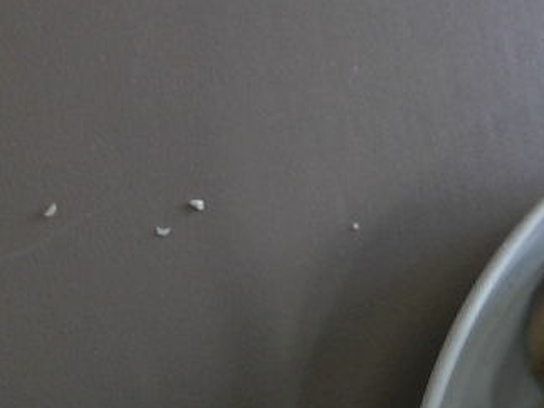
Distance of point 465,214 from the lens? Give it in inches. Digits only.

7.1

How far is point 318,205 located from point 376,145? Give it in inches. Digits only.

0.8

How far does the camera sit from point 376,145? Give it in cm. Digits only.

17.8

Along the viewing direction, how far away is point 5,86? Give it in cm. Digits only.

16.1

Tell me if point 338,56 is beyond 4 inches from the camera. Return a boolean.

true

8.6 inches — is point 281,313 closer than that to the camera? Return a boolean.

true

